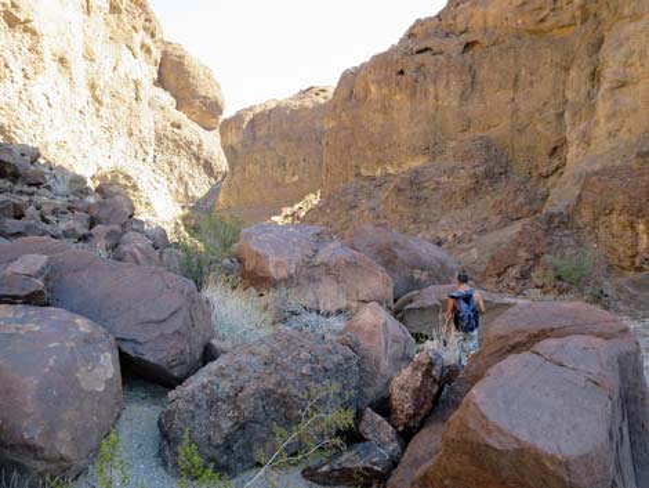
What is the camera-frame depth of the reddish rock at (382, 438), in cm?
341.8
